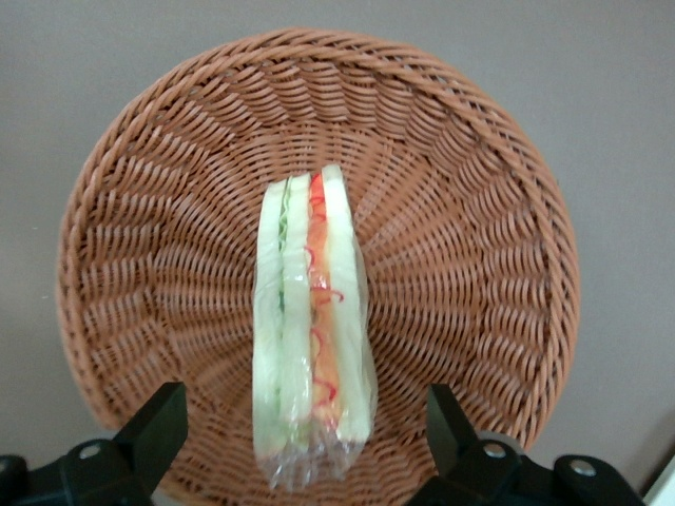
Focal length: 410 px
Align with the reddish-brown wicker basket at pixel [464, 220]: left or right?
right

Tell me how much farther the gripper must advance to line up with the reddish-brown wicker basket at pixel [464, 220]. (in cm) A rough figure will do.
Around 11 cm forward.

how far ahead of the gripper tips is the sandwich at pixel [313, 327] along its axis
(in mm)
Still 18 mm.

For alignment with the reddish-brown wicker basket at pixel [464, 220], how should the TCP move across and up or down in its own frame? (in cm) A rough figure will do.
Shift 9 cm right and 6 cm up.

